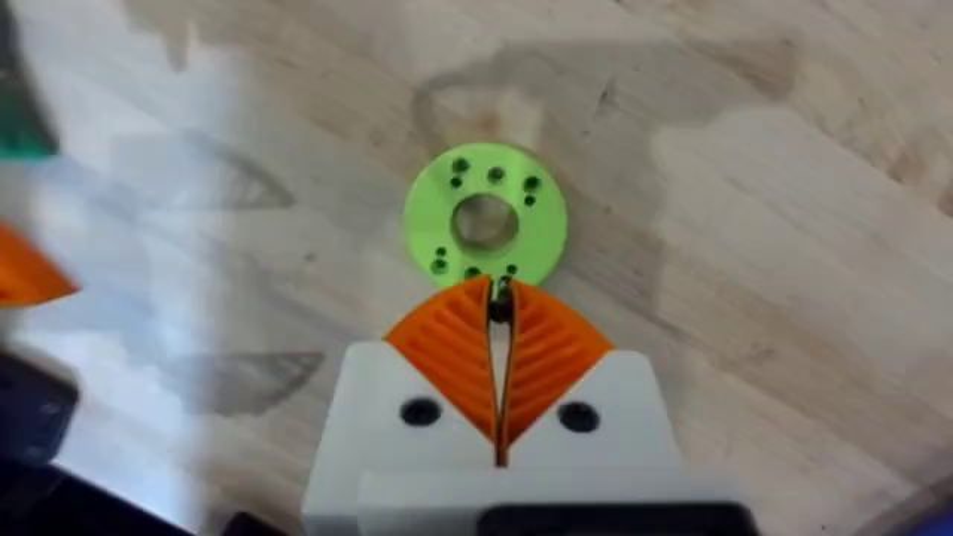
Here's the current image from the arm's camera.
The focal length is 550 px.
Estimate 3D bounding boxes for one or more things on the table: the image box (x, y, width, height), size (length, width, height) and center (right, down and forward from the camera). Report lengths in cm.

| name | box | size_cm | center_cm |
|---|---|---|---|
| lime green ring | [404, 143, 163, 144] | [8.8, 7.7, 2.0] | [0.4, -3.1, 30.3] |

